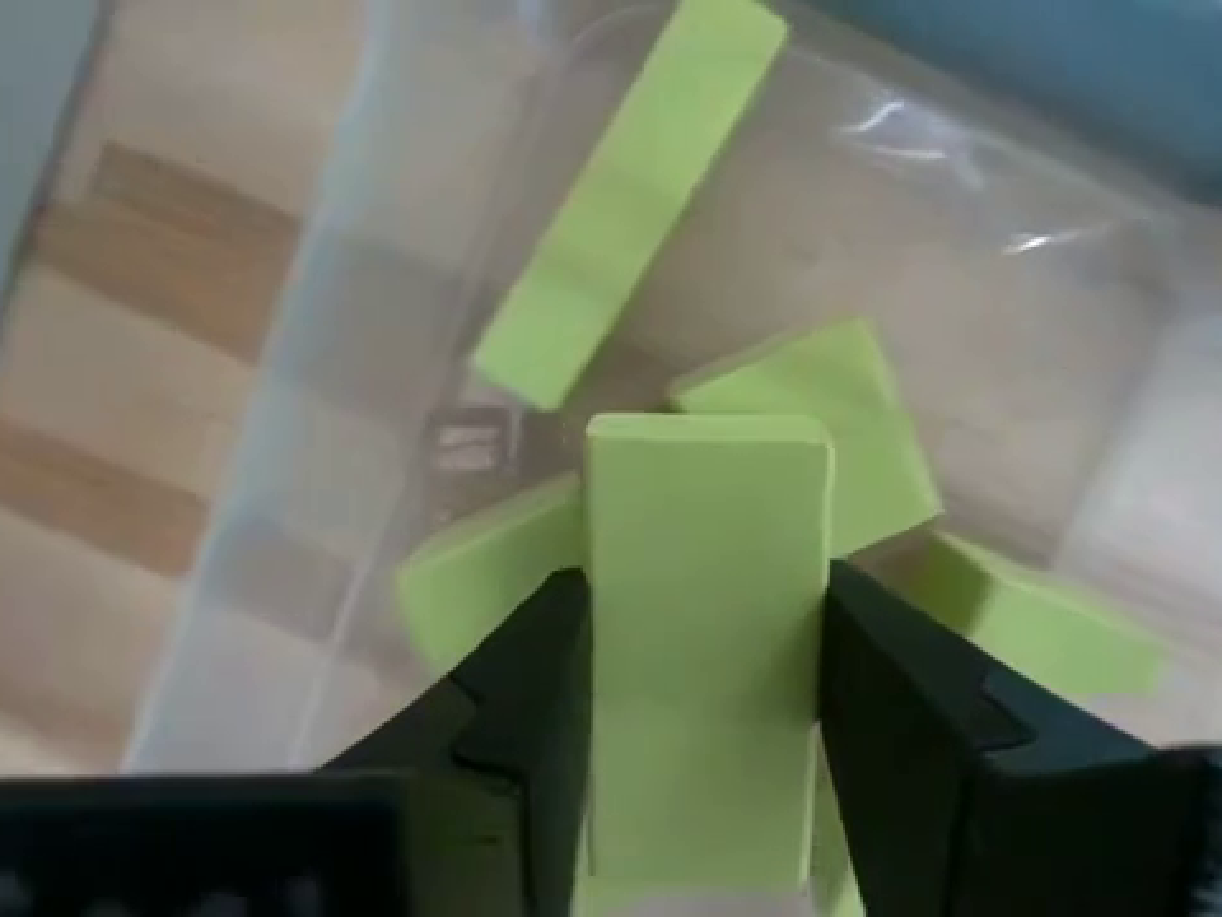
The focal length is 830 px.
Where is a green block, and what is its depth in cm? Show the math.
Pixel: (719, 42)
Edge pixels: (585, 168), (675, 221)
Size in the image = √((675 − 585)² + (221 − 168)²) = 104 px
True size ≈ 1.4 cm
Distance from the camera = focal length × true size ÷ size in the image = 830 × 1.4 ÷ 104 = 11.2 cm
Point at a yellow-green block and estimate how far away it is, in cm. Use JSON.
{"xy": [709, 485], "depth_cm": 9.3}
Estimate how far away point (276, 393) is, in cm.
15.0
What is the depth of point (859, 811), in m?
0.083
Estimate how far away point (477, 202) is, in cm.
14.4
